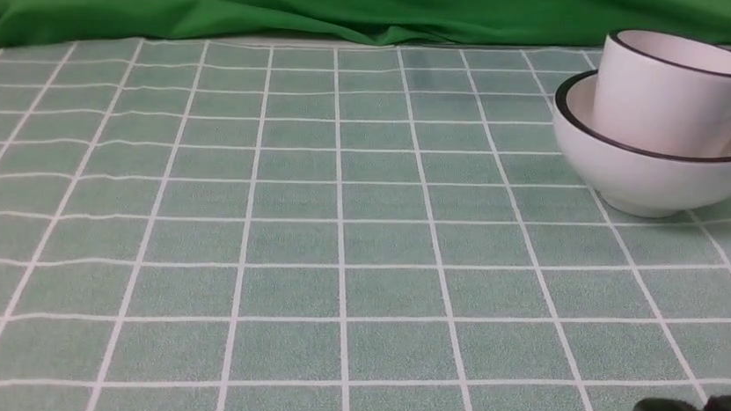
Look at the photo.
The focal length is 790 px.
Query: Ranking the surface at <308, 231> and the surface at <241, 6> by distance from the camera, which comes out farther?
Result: the surface at <241, 6>
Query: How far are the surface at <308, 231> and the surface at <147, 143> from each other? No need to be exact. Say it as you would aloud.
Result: thirteen centimetres
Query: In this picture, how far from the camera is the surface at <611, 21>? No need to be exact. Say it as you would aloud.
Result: sixty-three centimetres
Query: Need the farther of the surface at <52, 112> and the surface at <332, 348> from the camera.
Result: the surface at <52, 112>
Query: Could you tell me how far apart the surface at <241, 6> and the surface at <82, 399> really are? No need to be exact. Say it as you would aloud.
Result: thirty-eight centimetres
